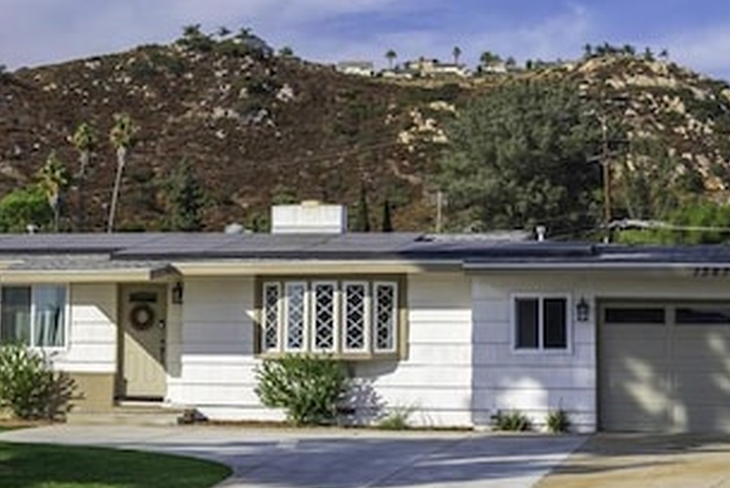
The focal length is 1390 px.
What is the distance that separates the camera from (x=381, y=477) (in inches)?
623

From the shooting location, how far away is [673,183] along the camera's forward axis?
68.4m

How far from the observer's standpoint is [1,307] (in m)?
23.3

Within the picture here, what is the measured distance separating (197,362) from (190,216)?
1599 inches

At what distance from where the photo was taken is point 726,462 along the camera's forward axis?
1672 cm

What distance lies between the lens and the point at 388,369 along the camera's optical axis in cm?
2181

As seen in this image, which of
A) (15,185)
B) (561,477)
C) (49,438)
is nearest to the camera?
(561,477)

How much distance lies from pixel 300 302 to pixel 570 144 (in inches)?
1506

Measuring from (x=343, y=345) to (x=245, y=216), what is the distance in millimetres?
46298

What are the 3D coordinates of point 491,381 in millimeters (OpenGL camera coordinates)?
(1918, -2093, -21461)

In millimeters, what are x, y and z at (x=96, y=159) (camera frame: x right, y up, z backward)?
(-15035, 4764, -77335)

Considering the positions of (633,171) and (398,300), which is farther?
(633,171)

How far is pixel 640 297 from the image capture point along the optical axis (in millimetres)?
21226

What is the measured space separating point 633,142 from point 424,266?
53.0 metres

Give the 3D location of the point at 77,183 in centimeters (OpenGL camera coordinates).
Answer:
(-1484, 315, -7117)

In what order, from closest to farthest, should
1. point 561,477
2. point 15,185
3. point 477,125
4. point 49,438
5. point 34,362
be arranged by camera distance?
point 561,477
point 49,438
point 34,362
point 477,125
point 15,185

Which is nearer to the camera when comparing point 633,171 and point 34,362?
point 34,362

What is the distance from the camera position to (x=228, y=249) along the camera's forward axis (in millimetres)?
22808

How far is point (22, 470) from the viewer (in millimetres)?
15813

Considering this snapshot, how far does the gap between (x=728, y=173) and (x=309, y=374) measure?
2255 inches

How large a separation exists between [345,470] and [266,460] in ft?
4.13

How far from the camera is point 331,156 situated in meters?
78.9

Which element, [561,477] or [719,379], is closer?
[561,477]
